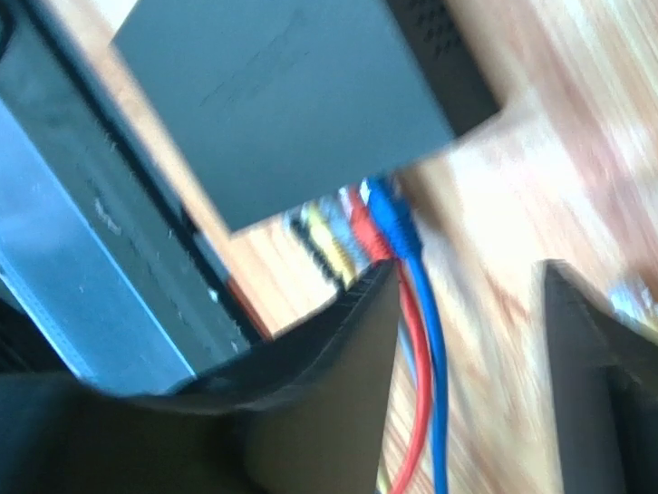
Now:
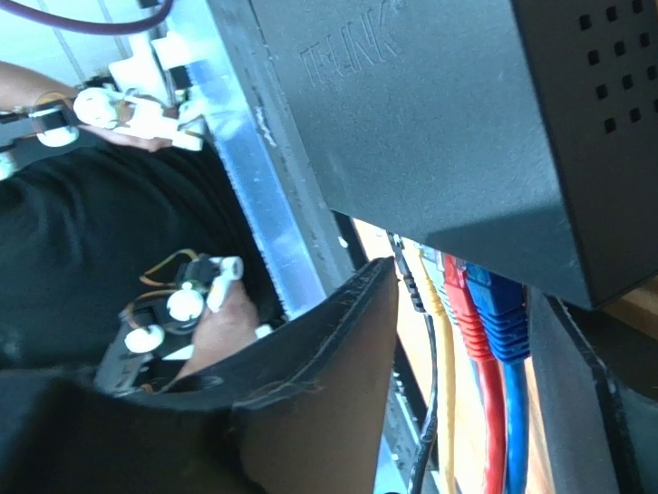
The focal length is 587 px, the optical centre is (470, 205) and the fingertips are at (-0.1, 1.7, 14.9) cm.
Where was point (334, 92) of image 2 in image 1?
[244, 120]
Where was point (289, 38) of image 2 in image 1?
[186, 95]
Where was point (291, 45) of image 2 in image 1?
[188, 100]
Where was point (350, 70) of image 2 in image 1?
[260, 91]
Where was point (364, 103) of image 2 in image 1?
[275, 117]
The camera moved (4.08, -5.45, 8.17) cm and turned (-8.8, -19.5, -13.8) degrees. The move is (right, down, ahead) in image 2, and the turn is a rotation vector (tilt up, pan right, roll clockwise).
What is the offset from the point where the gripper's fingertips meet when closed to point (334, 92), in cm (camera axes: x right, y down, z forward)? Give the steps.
Same point in image 1: (244, 120)
Lens distortion: small
Without the rotation = (244, 120) rotated by (8.8, 19.5, 13.8) degrees = (485, 6)
Shift in x = 485 - 334 = 151 px
Pixels from centre = 485 - 470 = 15 px
Depth = (focal length × move right - pixels from centre × move ahead) / shift = (587 × 4.08 - 15 × 8.17) / 151 = (2394.96 - 122.55) / 151 = 2272.41 / 151 = 15.0 cm
Right of the camera = (x - centre x) × depth / focal length = (334 - 470) × 15.0 / 587 = -3.5 cm
Down from the camera = (y - centre y) × depth / focal length = (92 - 205) × 15.0 / 587 = -2.9 cm
Offset = (right, down, depth) - fingertips = (-3.5, -2.9, 15.0) - (-0.1, 1.7, 14.9) = (-3.4, -4.6, 0.1) cm
Is that point where the fingertips would close? no
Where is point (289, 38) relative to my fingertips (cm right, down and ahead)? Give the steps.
Same point in image 1: (186, 95)
Lens distortion: small
Without the rotation = (186, 95) rotated by (8.8, 19.5, 13.8) degrees = (439, -27)
Shift in x = 439 - 289 = 150 px
Pixels from centre = 439 - 470 = -31 px
Depth = (focal length × move right - pixels from centre × move ahead) / shift = (587 × 4.08 - (-31) × 8.17) / 150 = (2394.96 - (-253.27)) / 150 = 2648.23 / 150 = 17.7 cm
Right of the camera = (x - centre x) × depth / focal length = (289 - 470) × 17.7 / 587 = -5.5 cm
Down from the camera = (y - centre y) × depth / focal length = (38 - 205) × 17.7 / 587 = -5.0 cm
Offset = (right, down, depth) - fingertips = (-5.5, -5.0, 17.7) - (-0.1, 1.7, 14.9) = (-5.4, -6.7, 2.8) cm
Is that point where the fingertips would close? no
